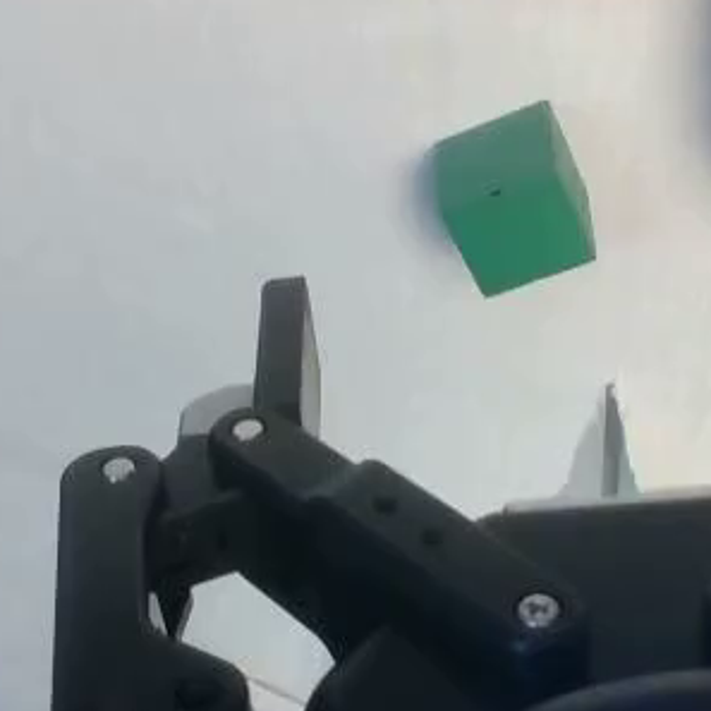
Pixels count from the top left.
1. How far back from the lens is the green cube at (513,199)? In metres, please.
0.568
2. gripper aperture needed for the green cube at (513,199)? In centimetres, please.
6.1
